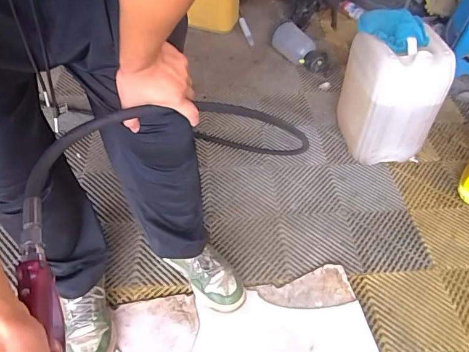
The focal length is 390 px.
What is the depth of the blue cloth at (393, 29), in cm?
111.9
